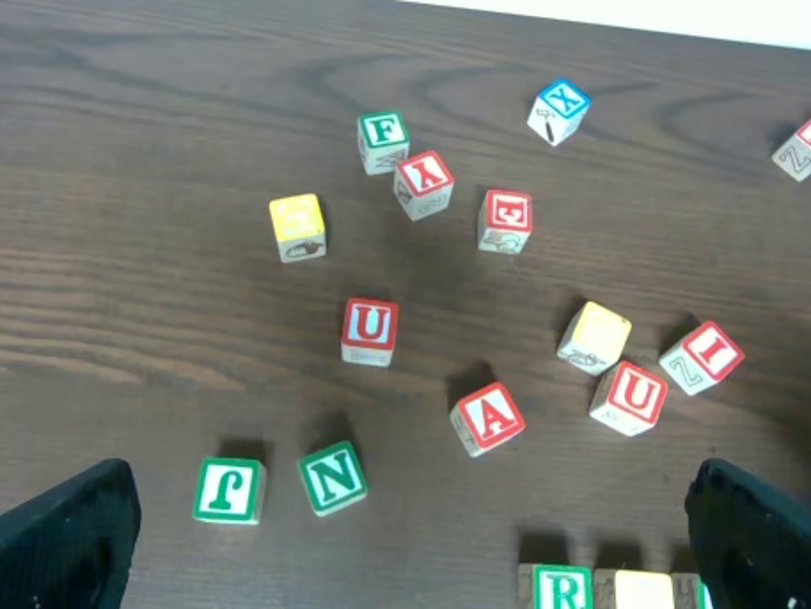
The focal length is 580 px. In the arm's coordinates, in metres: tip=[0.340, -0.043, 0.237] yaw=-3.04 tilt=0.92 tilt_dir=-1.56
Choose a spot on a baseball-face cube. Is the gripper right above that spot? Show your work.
Baseball-face cube: at (485, 416)
Where the gripper would land: (355, 551)
Error right in the image ≈ 0.068 m
Error up in the image ≈ 0.068 m
Image right, in the arm's axes = (cos(yaw), sin(yaw)) = (cos(-3.04), sin(-3.04)) = (-0.995, -0.101)
Image up, in the arm's axes = (-sin(yaw), cos(yaw)) = (0.101, -0.995)
Move = error right · image right + error up · image up = 0.068 · (-0.995, -0.101) + 0.068 · (0.101, -0.995) = (-0.061, -0.075) m
Goal = tip + move = (0.340, -0.043) + (-0.061, -0.075) = (0.279, -0.118) m
Distance to move = √((-0.061)² + (-0.075)²) = 0.097 m
Lined up (within 0.02 m)? 0.097 ≥ 0.02, so no
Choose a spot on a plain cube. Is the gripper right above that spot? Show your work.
Plain cube: at (591, 345)
Where the gripper would land: (355, 551)
Error right in the image ≈ 0.135 m
Error up in the image ≈ 0.113 m
Image right, in the arm's axes = (cos(yaw), sin(yaw)) = (cos(-3.04), sin(-3.04)) = (-0.995, -0.101)
Image up, in the arm's axes = (-sin(yaw), cos(yaw)) = (0.101, -0.995)
Move = error right · image right + error up · image up = 0.135 · (-0.995, -0.101) + 0.113 · (0.101, -0.995) = (-0.123, -0.126) m
Goal = tip + move = (0.340, -0.043) + (-0.123, -0.126) = (0.217, -0.169) m
Distance to move = √((-0.123)² + (-0.126)²) = 0.176 m
Lined up (within 0.02 m)? 0.176 ≥ 0.02, so no
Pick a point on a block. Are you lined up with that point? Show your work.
Block: at (701, 359)
Where the gripper would land: (355, 551)
Error right in the image ≈ 0.203 m
Error up in the image ≈ 0.106 m
Image right, in the arm's axes = (cos(yaw), sin(yaw)) = (cos(-3.04), sin(-3.04)) = (-0.995, -0.101)
Image up, in the arm's axes = (-sin(yaw), cos(yaw)) = (0.101, -0.995)
Move = error right · image right + error up · image up = 0.203 · (-0.995, -0.101) + 0.106 · (0.101, -0.995) = (-0.191, -0.126) m
Goal = tip + move = (0.340, -0.043) + (-0.191, -0.126) = (0.149, -0.169) m
Distance to move = √((-0.191)² + (-0.126)²) = 0.229 m
Lined up (within 0.02 m)? 0.229 ≥ 0.02, so no
